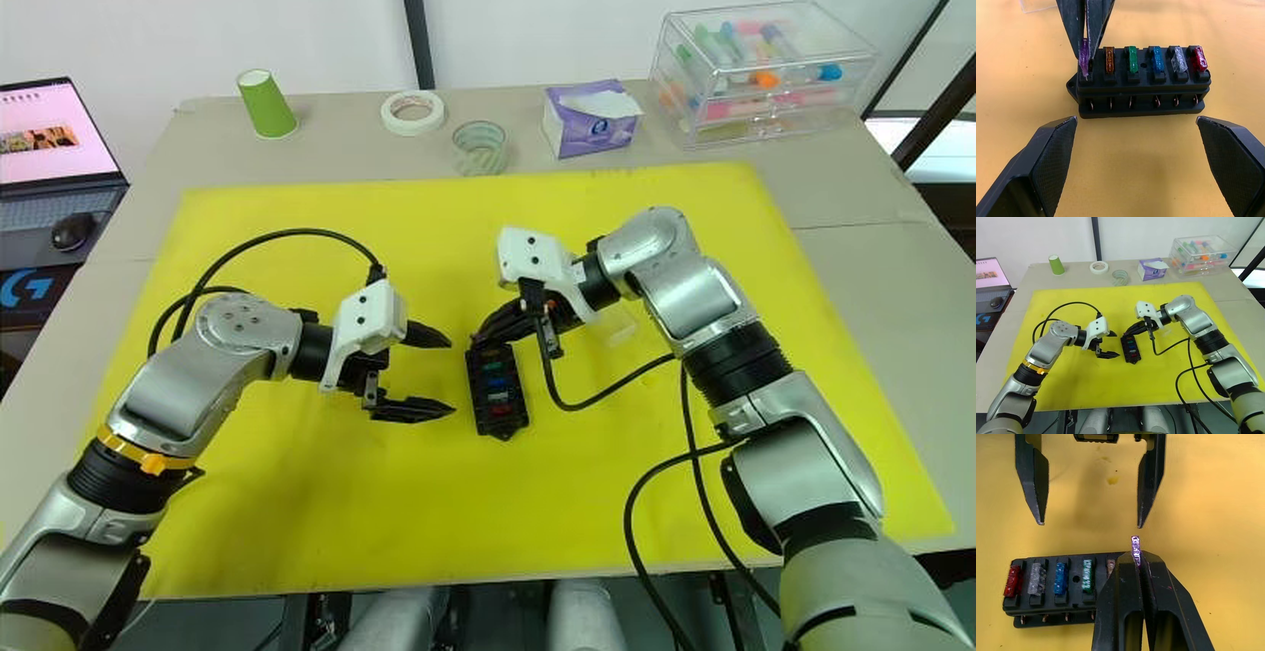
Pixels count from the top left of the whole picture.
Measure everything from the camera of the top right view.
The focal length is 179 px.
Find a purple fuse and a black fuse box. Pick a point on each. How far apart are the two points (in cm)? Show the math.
Purple fuse: pixel (1084, 58), depth: about 10.0 cm
Black fuse box: pixel (1140, 86), depth: about 11.5 cm
Gap across the image: about 3.6 cm
Depth gap = 11.5 - 10.0 = 1.5 cm
Total distance = sqrt(gap across the image^2 + depth gap^2) = sqrt(3.6^2 + 1.5^2) = 3.9 cm
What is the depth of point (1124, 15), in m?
0.194
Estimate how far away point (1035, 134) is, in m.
0.072
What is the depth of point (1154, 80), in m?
0.115
